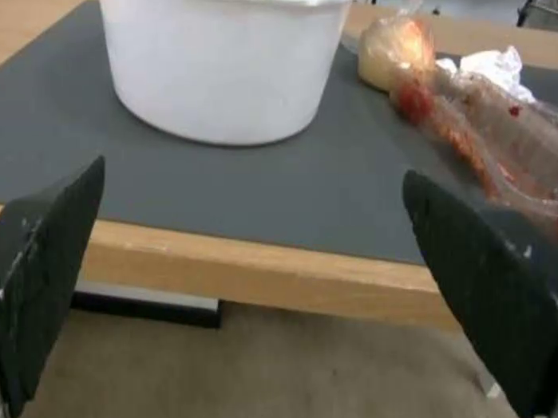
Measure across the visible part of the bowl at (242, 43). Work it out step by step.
Real span ≈ 18.2 cm
Edge pixels: (101, 19), (333, 60)
Apparent span = √((333 - 101)² + (60 - 19)²) = 236 px
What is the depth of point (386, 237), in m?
0.245
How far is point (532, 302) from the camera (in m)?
0.079
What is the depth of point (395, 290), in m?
0.224
